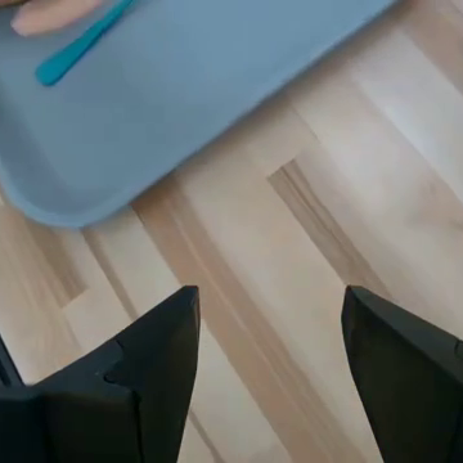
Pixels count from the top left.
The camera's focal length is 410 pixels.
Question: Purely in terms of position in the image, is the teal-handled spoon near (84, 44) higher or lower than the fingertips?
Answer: higher

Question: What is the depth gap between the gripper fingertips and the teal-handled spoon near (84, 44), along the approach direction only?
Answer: ~27.4 cm

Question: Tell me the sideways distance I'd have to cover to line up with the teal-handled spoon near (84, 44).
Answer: left by 13.5 cm

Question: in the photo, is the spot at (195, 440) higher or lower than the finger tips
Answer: lower

